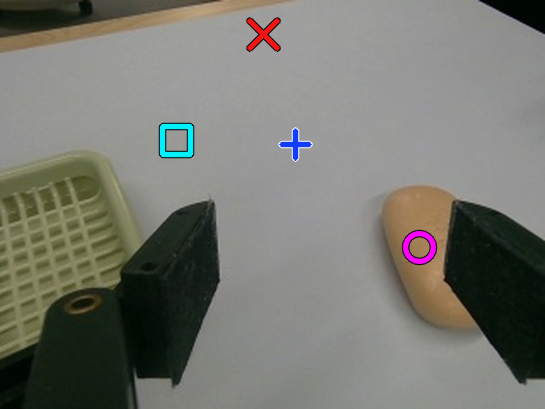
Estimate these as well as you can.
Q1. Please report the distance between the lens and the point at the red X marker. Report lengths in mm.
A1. 385

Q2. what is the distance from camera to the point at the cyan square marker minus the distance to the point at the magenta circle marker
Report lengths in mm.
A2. 81

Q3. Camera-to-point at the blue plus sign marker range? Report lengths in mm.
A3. 280

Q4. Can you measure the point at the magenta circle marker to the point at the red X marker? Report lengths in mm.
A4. 290

